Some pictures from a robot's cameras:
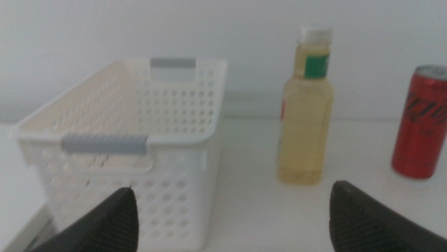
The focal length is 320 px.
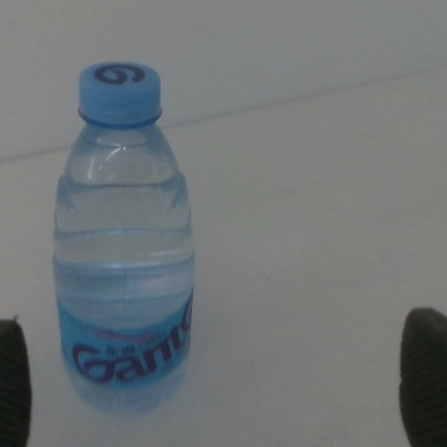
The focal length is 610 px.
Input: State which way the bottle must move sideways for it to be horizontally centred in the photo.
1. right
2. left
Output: 1. right
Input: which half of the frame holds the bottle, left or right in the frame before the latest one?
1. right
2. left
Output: 1. right
